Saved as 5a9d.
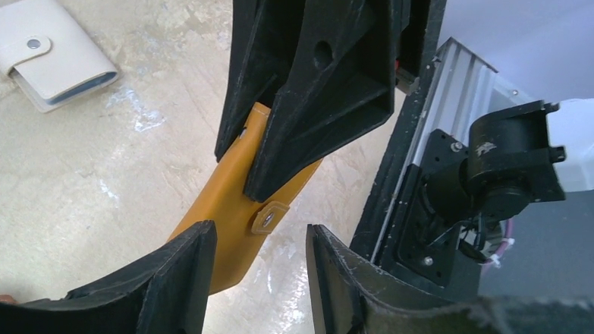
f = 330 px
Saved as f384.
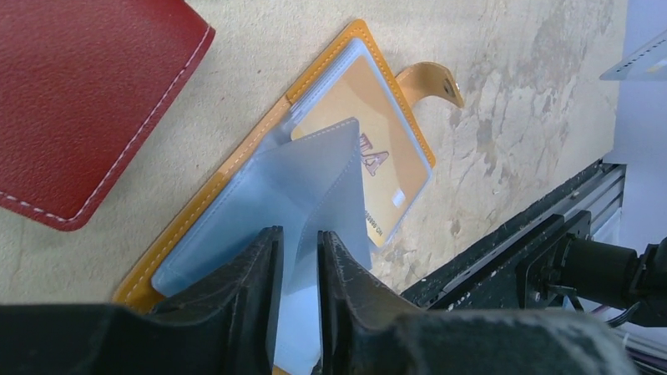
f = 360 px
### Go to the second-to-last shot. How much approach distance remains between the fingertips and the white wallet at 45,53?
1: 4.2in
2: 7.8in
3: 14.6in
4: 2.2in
2

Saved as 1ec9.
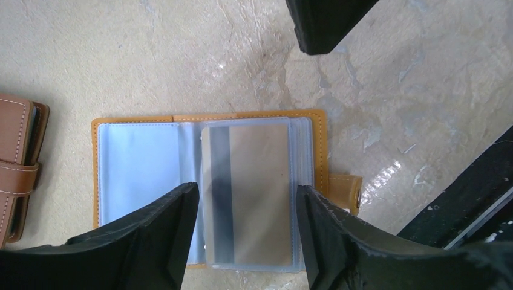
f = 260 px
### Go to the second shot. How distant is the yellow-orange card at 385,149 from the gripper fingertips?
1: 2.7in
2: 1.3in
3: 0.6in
1

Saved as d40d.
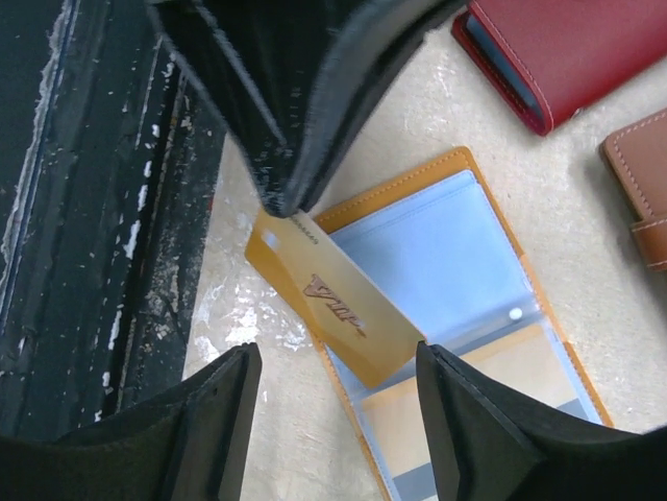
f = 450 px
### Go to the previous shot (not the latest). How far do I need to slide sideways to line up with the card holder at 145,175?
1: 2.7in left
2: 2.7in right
1

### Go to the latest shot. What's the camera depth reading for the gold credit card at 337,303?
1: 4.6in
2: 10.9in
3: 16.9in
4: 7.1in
4

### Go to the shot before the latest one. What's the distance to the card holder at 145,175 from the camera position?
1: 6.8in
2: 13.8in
1

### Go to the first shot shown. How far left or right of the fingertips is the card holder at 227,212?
0.6in left

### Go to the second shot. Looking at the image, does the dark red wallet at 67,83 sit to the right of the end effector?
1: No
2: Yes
1

